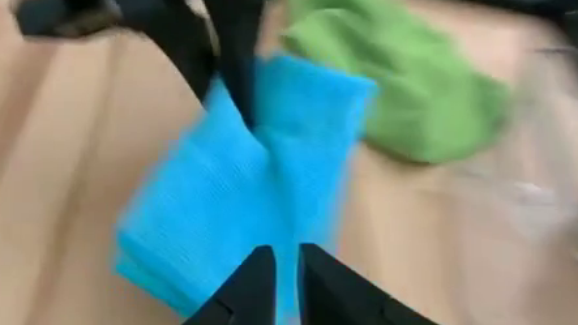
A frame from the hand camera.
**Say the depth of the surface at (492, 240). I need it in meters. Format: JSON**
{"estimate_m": 0.317}

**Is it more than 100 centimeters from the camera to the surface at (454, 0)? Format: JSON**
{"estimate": false}

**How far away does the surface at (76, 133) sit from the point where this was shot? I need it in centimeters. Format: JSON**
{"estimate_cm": 27.0}

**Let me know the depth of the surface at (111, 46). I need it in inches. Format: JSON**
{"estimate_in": 13.1}

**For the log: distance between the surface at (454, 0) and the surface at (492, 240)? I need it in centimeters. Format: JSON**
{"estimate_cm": 35.0}

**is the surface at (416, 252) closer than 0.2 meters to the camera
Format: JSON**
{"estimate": false}

